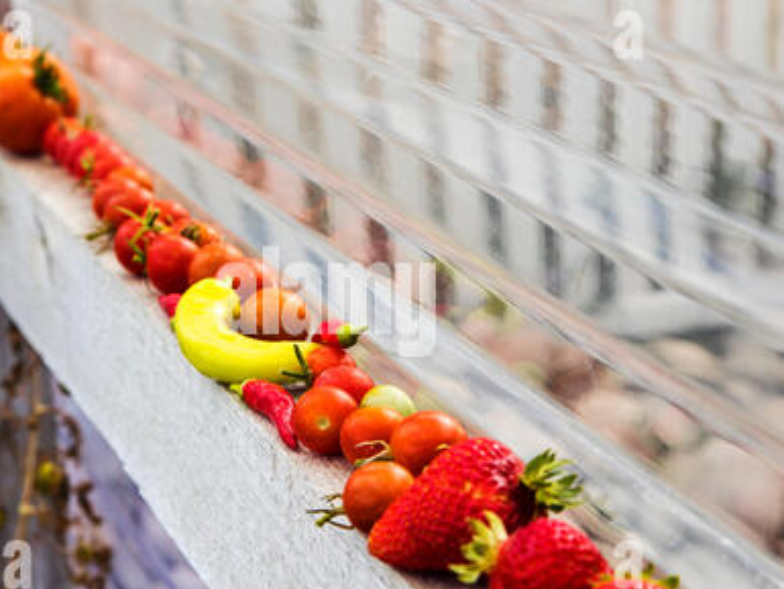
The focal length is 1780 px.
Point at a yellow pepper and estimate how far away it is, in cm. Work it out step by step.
Pixel: (227, 343)
Edge pixels: (178, 306), (294, 380)
Size in pixels = √((294 - 178)² + (380 - 306)²) = 138 px
True size ≈ 4.8 cm
Depth = focal length · true size / size in pixels = 1780 · 4.8 / 138 = 61.9 cm
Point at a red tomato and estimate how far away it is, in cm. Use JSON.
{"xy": [21, 98], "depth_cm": 84.3}
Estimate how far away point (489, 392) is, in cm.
56.7
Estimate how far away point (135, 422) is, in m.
0.71
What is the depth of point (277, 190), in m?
0.66
